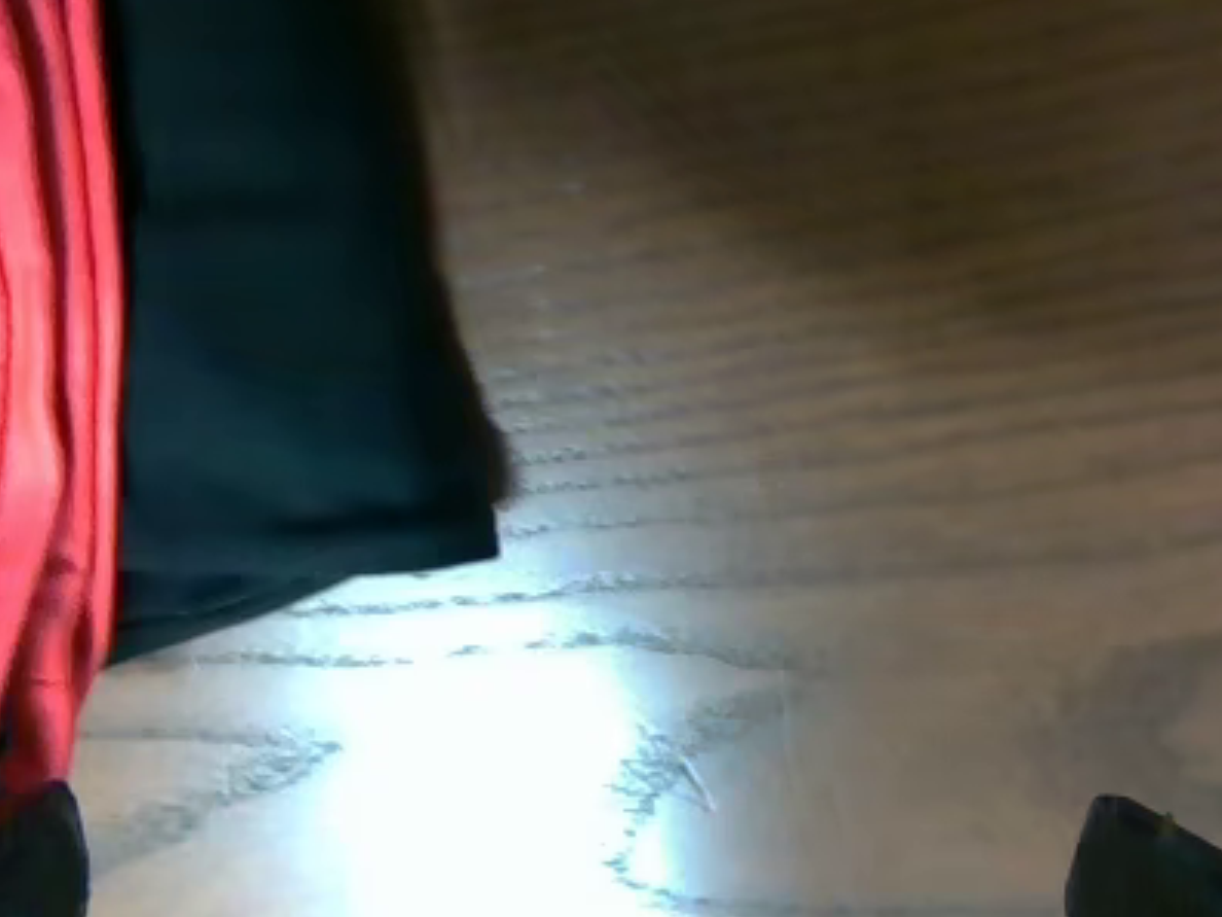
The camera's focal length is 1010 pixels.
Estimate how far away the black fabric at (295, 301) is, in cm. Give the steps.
Real span ≈ 5.1 cm
Endpoints: (127, 305), (445, 299)
Apparent span = √((445 − 127)² + (305 − 299)²) = 318 px
Distance = focal length × real span ÷ apparent span = 1010 × 5.1 ÷ 318 = 16.2 cm
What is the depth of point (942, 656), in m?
0.174
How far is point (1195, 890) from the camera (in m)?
0.077
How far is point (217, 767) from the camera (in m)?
0.187
